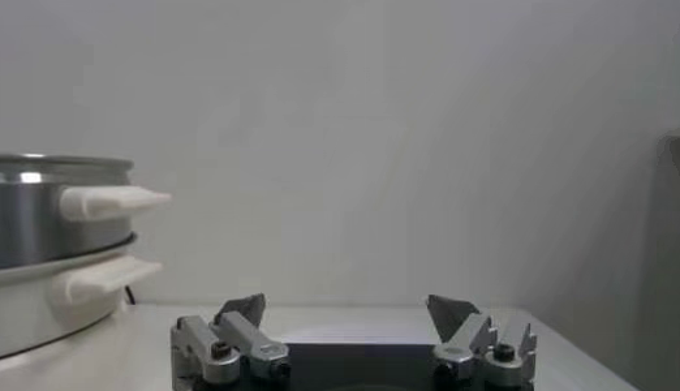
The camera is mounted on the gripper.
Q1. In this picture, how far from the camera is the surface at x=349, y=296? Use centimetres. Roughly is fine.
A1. approximately 69 cm

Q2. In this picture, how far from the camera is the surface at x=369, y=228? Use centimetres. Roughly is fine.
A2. approximately 68 cm

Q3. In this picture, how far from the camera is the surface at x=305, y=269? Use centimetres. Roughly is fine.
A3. approximately 69 cm

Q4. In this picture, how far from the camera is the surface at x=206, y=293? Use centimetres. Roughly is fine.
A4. approximately 68 cm

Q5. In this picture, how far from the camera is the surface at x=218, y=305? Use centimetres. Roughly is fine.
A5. approximately 68 cm

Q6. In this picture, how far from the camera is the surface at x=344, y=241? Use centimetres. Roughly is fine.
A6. approximately 68 cm

